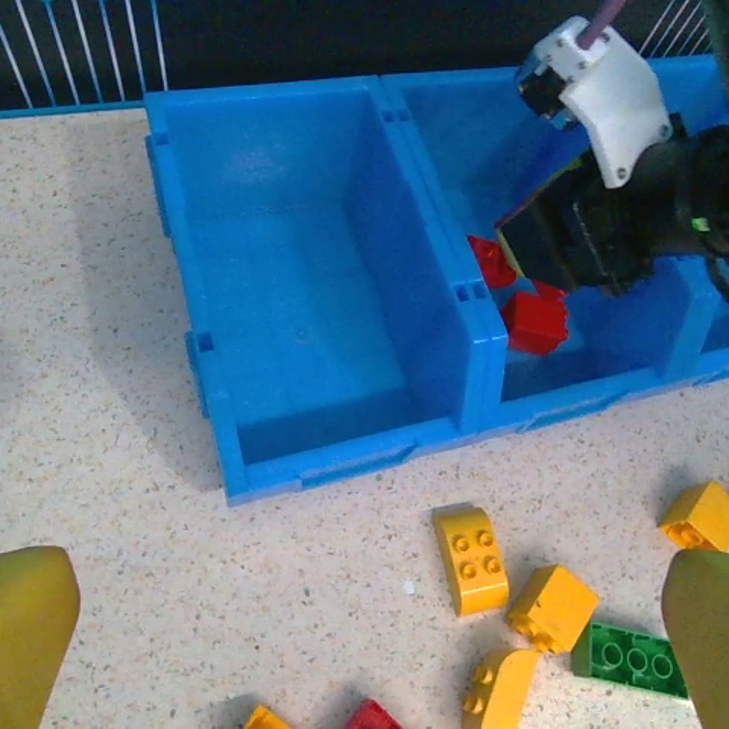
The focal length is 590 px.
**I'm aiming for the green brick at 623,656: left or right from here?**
Right.

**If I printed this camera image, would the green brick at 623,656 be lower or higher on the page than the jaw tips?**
Lower.

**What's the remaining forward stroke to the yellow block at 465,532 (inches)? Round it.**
8 in.

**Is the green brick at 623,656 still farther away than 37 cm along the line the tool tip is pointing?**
Nope.

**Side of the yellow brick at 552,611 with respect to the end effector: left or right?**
Right.

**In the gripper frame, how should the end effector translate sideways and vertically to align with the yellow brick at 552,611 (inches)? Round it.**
Right: 4 in, down: 8 in.

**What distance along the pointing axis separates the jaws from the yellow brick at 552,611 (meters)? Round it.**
0.18 m.

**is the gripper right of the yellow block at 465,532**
Nope.

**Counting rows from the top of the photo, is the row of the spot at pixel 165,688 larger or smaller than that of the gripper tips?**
Larger.

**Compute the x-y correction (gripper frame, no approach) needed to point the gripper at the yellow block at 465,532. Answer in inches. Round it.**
Right: 2 in, down: 7 in.

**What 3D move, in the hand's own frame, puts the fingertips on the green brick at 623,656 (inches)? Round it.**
Right: 6 in, down: 10 in, forward: 7 in.

